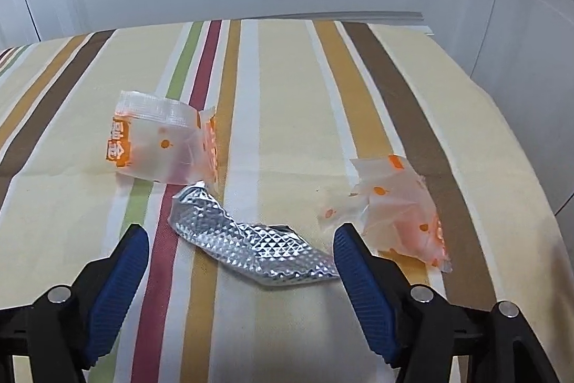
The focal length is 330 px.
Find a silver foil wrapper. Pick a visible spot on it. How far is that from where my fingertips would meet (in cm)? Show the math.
Where the fingertips would meet: at (241, 233), depth: about 13.1 cm
Silver foil wrapper: at (272, 255), depth: about 13.1 cm
Forward = object depth - fingertip depth = 13.1 - 13.1 = 0.0 cm
Right of the fingertips: about 1.3 cm
Down from the fingertips: about 1.0 cm
Straight-line distance = sqrt(forward^2 + right^2 + down^2) = sqrt(0.0^2 + 1.3^2 + 1.0^2) = 1.6 cm
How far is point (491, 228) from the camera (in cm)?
13.9
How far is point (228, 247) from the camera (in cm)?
13.5
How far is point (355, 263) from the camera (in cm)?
9.2
